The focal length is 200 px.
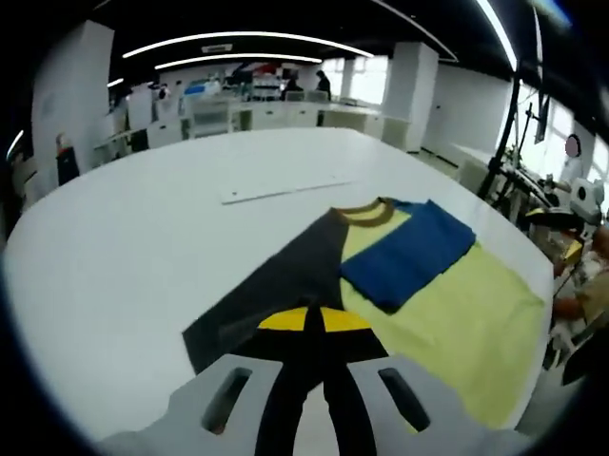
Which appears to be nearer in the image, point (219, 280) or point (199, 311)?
point (199, 311)

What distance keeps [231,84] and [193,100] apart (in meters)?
4.20

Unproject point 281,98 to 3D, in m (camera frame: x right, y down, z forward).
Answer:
(-0.707, -2.791, 3.855)

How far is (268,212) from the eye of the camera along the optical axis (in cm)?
33.0

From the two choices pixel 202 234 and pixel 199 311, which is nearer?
pixel 199 311

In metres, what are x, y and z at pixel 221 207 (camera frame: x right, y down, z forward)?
(-0.161, -0.028, 0.329)

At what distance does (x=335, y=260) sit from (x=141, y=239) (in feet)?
1.01

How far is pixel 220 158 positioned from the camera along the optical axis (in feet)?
1.71

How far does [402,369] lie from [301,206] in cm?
31.8

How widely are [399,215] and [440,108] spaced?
5138 mm

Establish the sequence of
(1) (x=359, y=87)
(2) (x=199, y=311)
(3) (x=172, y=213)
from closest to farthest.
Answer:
(2) (x=199, y=311) < (3) (x=172, y=213) < (1) (x=359, y=87)

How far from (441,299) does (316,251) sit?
7.14 inches

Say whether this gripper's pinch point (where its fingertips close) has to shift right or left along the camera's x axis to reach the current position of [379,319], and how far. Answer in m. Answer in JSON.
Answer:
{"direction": "right", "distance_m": 0.070}

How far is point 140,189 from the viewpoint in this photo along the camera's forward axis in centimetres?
35.8

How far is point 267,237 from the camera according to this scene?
28.3 centimetres

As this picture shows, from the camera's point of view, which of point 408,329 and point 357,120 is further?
point 357,120

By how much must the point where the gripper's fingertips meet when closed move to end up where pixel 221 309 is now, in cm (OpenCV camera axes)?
(-9.4, 4.0, 5.9)

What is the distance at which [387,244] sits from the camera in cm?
28.2

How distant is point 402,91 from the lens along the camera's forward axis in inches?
131.21

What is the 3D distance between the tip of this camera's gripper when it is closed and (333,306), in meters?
0.08

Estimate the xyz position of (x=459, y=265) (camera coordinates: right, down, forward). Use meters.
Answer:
(0.238, 0.069, 0.261)

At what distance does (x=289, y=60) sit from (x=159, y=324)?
729.5 centimetres

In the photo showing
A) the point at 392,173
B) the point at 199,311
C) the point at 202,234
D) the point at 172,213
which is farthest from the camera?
the point at 392,173

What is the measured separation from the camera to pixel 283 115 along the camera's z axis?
205.3 cm

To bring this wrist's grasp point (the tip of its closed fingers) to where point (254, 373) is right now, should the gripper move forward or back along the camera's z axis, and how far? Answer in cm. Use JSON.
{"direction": "back", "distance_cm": 7.4}

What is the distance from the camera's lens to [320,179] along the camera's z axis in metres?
0.45

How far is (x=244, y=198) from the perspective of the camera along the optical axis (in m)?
0.36
